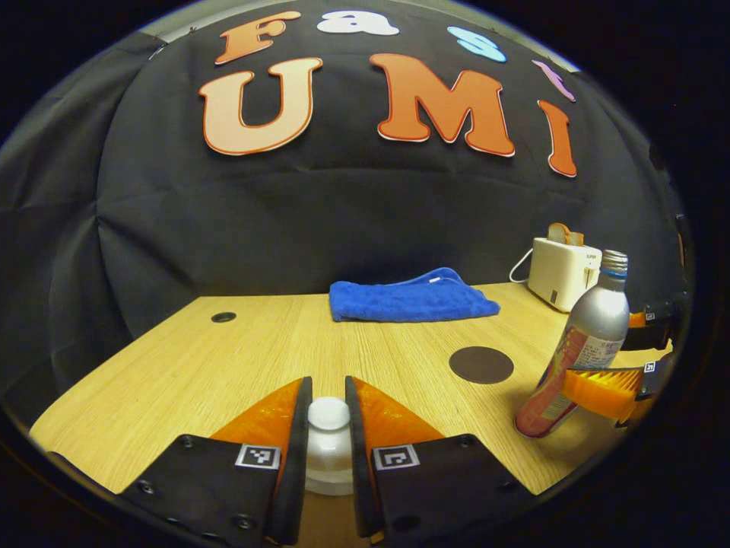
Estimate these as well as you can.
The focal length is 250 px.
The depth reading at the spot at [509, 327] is 40.0 cm.
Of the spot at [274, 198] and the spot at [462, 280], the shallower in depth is the spot at [274, 198].
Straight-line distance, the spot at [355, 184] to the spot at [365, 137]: 12.6 cm.
